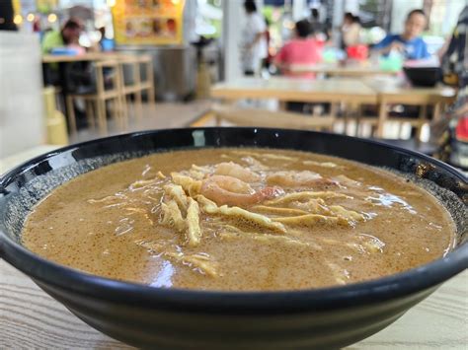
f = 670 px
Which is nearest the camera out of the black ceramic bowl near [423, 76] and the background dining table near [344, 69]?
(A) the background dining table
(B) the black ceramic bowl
B
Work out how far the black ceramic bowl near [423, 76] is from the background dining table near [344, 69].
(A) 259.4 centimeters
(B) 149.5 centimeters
B
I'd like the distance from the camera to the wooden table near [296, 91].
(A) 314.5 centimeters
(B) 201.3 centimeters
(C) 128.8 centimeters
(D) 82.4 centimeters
A
